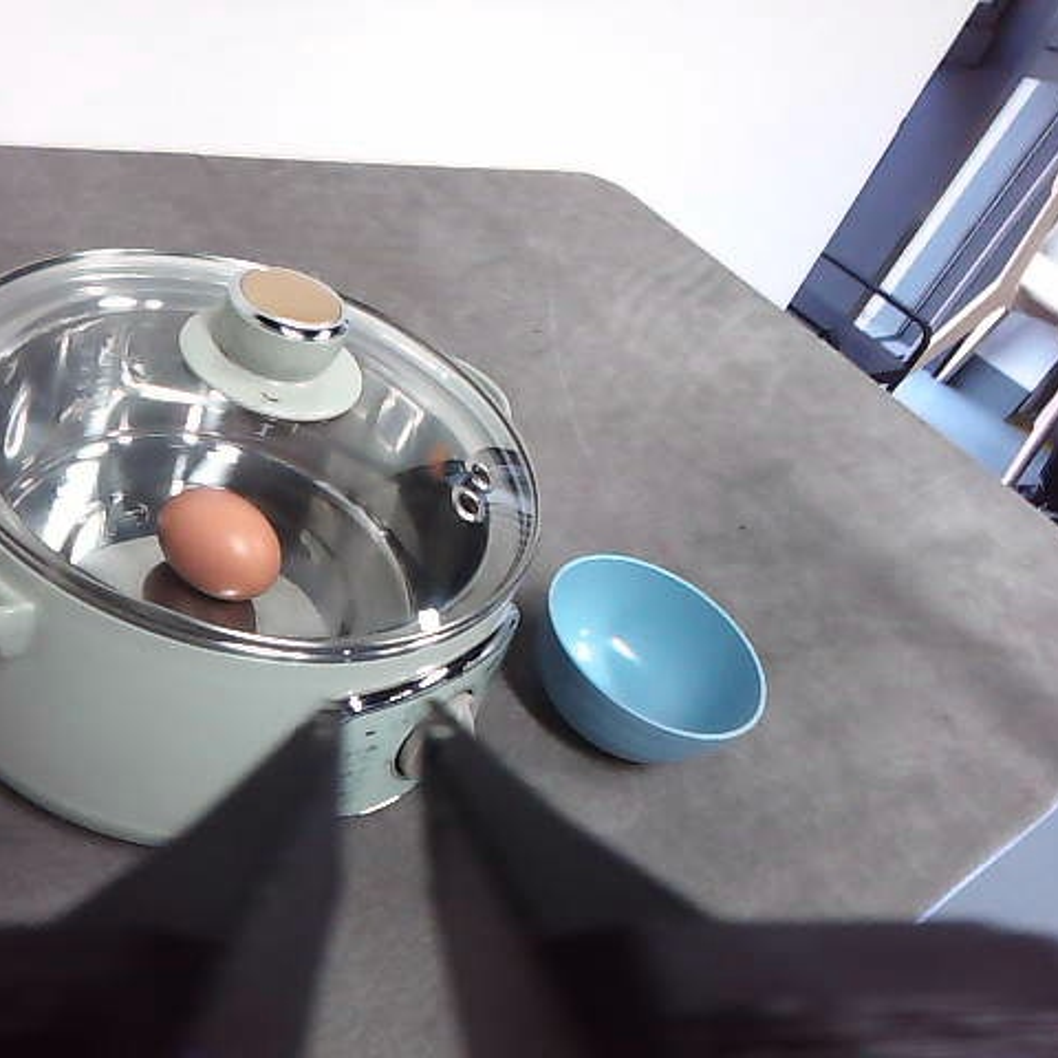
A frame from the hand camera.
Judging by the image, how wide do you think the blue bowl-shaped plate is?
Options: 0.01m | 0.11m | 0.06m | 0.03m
0.11m
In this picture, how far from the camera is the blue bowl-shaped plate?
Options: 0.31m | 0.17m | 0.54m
0.54m
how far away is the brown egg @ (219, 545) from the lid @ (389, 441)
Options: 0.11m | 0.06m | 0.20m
0.11m
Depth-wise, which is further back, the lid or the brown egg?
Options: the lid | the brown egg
the lid
